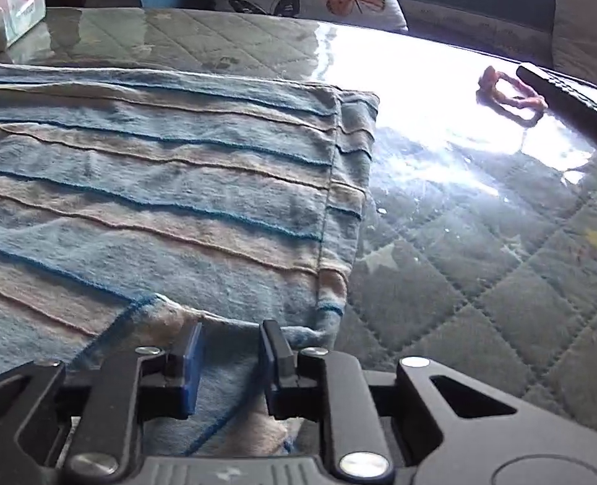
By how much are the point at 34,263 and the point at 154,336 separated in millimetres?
88

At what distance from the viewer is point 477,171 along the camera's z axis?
30.4cm

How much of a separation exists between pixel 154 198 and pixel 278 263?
84 mm

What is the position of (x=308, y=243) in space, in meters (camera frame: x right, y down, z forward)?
(0.005, 0.000, 0.223)

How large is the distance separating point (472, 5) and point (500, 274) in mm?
1684

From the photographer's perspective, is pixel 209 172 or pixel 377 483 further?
pixel 209 172

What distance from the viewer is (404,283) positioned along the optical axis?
8.73 inches

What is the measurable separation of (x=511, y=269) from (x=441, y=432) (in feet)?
0.64

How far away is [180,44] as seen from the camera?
42.7 cm

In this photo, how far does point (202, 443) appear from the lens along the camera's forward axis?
13.5 centimetres

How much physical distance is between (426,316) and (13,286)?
0.638ft

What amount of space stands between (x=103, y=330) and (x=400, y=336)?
0.13 meters

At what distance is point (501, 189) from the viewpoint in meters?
0.29

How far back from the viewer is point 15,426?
0.187ft

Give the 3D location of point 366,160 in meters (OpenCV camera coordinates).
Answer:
(0.043, -0.050, 0.280)

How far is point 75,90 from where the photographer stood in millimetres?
328

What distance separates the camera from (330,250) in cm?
21.9

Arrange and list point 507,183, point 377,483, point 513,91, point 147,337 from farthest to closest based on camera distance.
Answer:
point 513,91, point 507,183, point 147,337, point 377,483

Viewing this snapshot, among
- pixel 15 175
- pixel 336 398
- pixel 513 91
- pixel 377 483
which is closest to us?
pixel 377 483

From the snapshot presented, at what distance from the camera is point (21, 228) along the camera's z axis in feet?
0.71

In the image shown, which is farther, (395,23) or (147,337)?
(395,23)

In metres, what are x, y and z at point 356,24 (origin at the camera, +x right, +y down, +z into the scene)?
(0.200, -0.679, 1.331)

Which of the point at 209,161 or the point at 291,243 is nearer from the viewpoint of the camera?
the point at 291,243
